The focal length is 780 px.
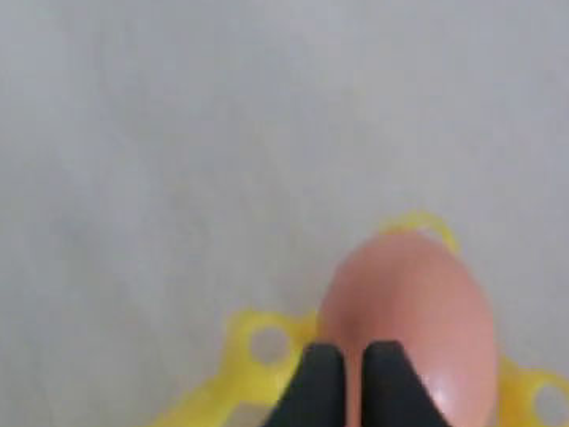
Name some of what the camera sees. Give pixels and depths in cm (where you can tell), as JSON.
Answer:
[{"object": "brown egg", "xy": [411, 315]}, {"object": "tray", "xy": [544, 413], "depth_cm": 21.8}]

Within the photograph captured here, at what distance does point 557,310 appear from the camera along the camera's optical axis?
0.771ft

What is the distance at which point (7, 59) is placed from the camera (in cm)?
24.4

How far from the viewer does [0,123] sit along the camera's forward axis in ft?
0.779

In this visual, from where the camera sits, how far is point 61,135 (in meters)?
0.238

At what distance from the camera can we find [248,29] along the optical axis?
0.257 m

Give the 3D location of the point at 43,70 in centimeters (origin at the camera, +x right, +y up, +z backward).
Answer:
(-7.2, 4.3, -24.4)

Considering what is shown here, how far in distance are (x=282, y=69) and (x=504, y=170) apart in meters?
0.080

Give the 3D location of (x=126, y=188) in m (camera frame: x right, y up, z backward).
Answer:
(-0.046, 0.008, -0.235)

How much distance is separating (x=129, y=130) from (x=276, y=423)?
0.531 feet

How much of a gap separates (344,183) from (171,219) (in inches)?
2.10

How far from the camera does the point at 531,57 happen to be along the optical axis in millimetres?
266

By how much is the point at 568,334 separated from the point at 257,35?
137 millimetres

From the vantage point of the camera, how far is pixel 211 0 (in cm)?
25.9

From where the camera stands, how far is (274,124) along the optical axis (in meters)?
0.246
